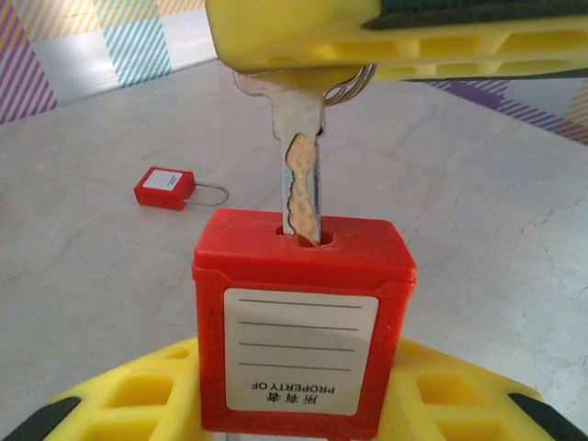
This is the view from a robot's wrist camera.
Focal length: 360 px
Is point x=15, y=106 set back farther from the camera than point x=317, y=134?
yes
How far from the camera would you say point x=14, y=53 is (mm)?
432 mm
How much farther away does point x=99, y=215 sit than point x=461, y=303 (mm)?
60 mm
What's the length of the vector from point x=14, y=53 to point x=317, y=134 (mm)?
530 mm
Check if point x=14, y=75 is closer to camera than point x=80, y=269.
no
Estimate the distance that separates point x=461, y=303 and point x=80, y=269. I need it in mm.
306 mm
